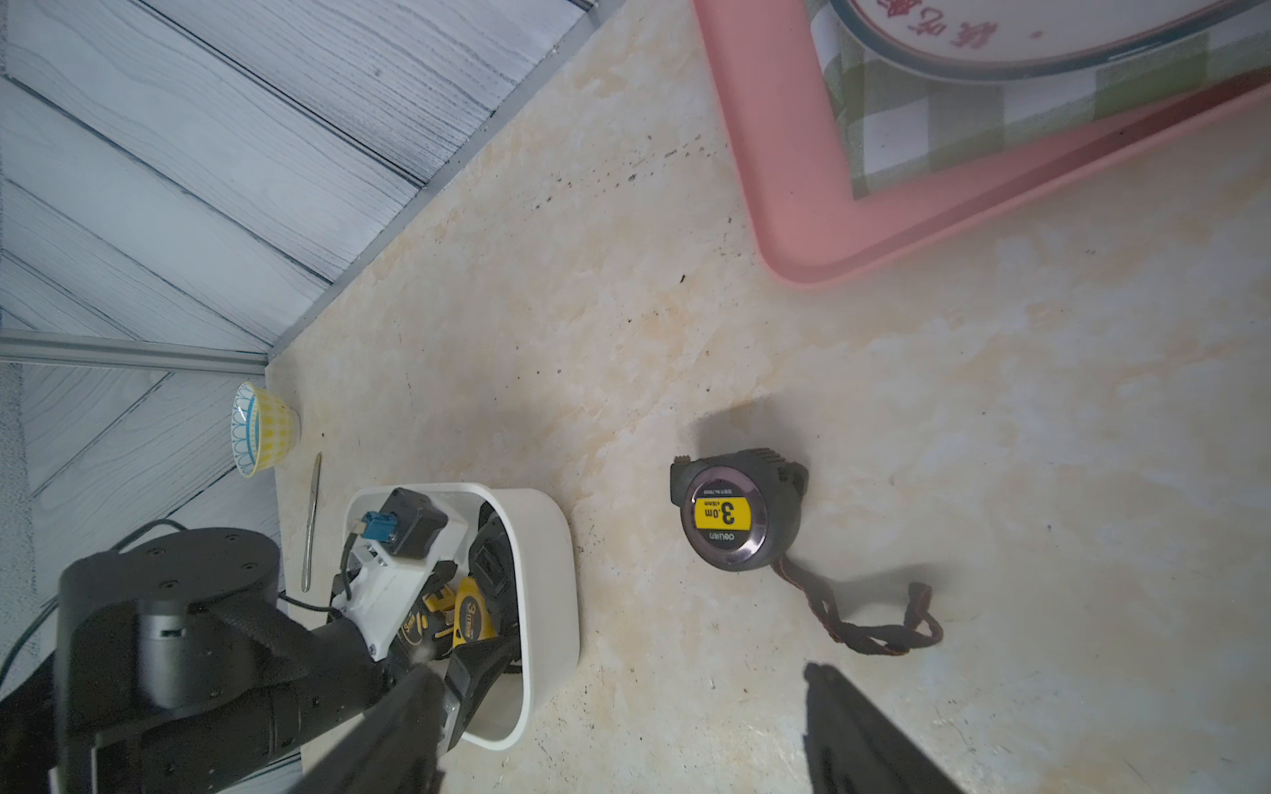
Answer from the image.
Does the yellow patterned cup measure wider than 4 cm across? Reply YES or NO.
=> YES
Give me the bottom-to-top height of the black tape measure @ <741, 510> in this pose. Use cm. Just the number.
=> 3.9
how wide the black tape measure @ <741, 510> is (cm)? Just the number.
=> 6.2
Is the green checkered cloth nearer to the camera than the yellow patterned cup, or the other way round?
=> green checkered cloth
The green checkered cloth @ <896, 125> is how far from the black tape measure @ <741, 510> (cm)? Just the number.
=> 17.9
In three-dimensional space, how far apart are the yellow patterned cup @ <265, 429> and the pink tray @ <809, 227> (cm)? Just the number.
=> 67.4
